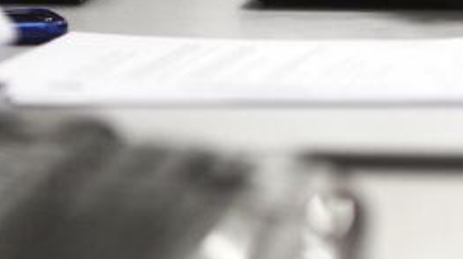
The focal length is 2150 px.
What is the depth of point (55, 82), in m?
1.03
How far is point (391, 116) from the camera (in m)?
1.00
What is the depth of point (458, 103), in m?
1.01
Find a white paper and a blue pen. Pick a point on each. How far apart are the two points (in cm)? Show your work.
White paper: at (357, 70), depth ≈ 105.0 cm
Blue pen: at (36, 23), depth ≈ 110.9 cm
Offset in the image plane ≈ 17.0 cm
Depth offset = 110.9 − 105.0 = 5.9 cm
Distance = √(offset in the image plane² + depth offset²) = √(17.0² + 5.9²) = 18.0 cm
